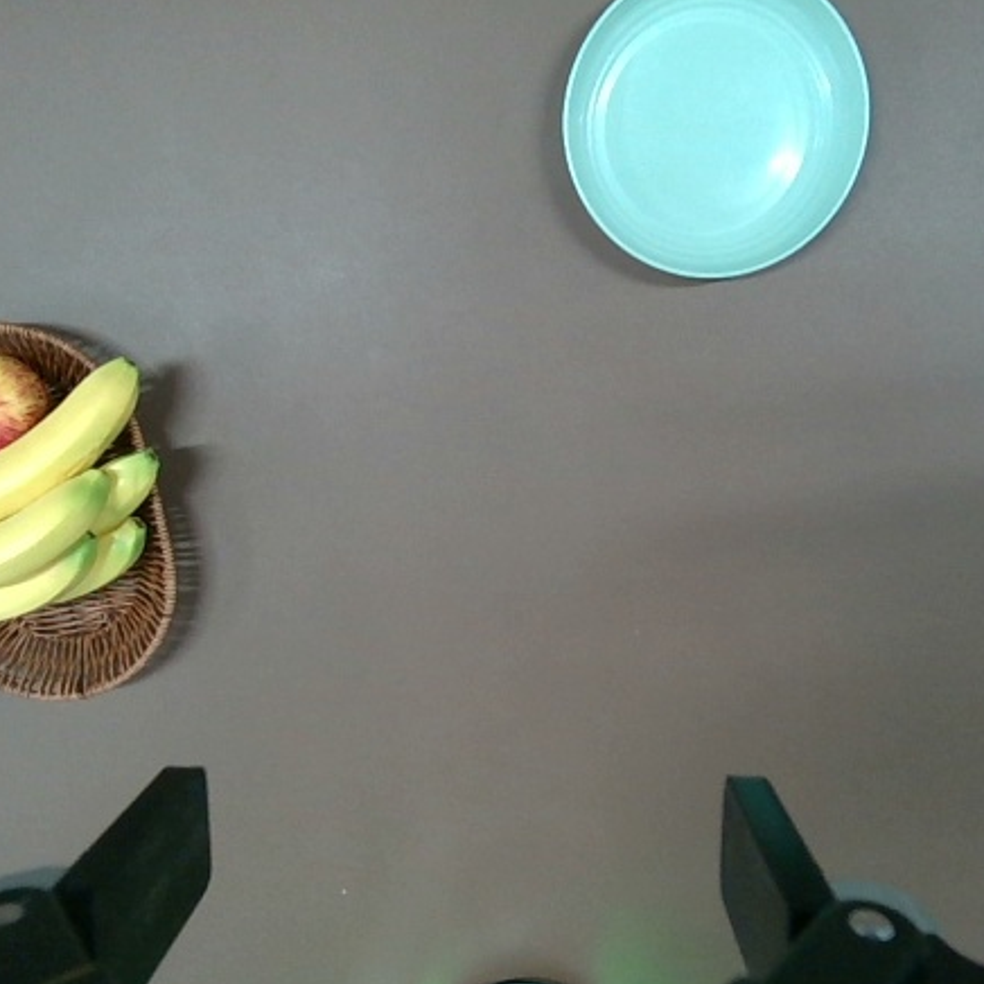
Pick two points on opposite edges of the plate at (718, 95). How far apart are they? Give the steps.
Actual span: about 19.8 cm
Edges: (563, 116), (867, 116)
Span in the image = 867 - 563 = 304 px
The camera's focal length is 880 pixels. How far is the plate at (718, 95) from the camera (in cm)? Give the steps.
Depth = focal length * actual span / span in the image = 880 * 19.8 / 304 = 57.3 cm
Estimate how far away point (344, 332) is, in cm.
62.2
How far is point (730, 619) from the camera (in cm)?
65.7
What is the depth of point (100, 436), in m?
0.571
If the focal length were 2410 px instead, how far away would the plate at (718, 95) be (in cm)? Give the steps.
Depth = focal length * actual span / span in the image = 2410 * 19.8 / 304 = 157.0 cm
